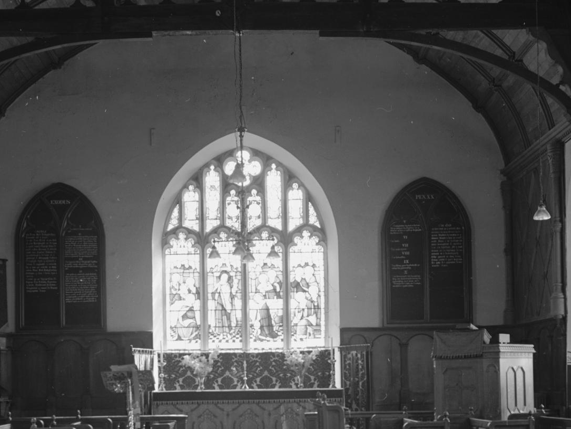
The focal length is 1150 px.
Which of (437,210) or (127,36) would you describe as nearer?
(127,36)

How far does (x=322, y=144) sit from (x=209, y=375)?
156 inches

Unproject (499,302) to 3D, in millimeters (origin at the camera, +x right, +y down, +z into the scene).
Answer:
(3248, 1334, 17653)

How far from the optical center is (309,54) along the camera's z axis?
18.0 metres

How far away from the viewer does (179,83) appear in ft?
58.8

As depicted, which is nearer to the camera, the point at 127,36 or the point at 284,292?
the point at 127,36

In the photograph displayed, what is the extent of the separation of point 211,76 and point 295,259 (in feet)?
10.6

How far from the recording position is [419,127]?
17.9 meters

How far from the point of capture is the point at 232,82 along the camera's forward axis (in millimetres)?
17993

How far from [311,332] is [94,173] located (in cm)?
425

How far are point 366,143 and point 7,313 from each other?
612 cm

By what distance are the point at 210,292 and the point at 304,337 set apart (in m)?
1.66

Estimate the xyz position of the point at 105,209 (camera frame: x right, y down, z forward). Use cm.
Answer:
(-280, -8, 1773)

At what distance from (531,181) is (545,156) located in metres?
1.02

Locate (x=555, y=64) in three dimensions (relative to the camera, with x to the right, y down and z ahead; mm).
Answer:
(3246, -1800, 13914)

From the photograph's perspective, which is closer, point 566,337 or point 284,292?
point 566,337

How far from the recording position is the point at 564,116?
1431 centimetres

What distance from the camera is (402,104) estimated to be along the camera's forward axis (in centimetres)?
1797

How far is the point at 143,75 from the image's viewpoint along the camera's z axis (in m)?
17.9

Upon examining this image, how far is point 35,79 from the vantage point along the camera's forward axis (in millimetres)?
17726

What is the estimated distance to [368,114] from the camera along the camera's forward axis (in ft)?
58.9
